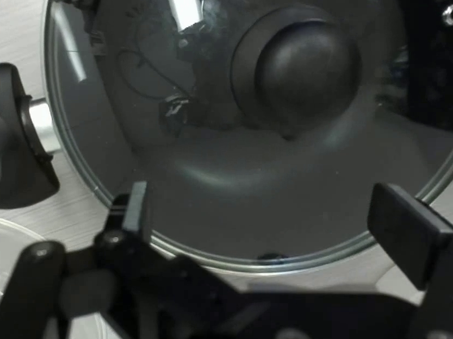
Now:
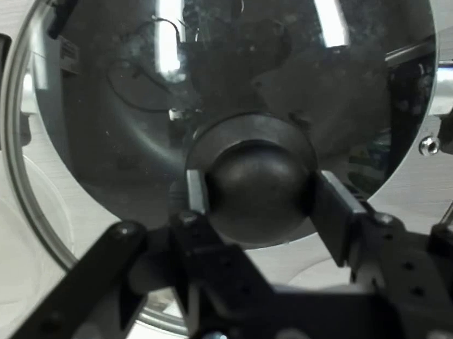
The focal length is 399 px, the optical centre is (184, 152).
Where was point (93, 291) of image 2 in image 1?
on the gripper
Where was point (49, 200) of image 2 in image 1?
hidden
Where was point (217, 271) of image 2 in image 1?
on the gripper
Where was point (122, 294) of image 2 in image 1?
on the gripper
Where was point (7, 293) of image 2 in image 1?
out of view
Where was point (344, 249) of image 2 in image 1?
on the gripper
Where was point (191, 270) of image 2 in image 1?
on the gripper
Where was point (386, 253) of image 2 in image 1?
on the gripper
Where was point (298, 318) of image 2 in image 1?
on the gripper
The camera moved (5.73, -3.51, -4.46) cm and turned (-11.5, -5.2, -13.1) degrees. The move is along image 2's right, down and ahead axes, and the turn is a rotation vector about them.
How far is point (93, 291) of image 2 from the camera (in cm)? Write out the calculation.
In image 1: it moves with the camera, so can't triangulate
Depth ≈ 9.2 cm
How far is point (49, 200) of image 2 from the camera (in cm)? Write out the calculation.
In image 1: hidden, so can't triangulate
Depth ≈ 42.7 cm
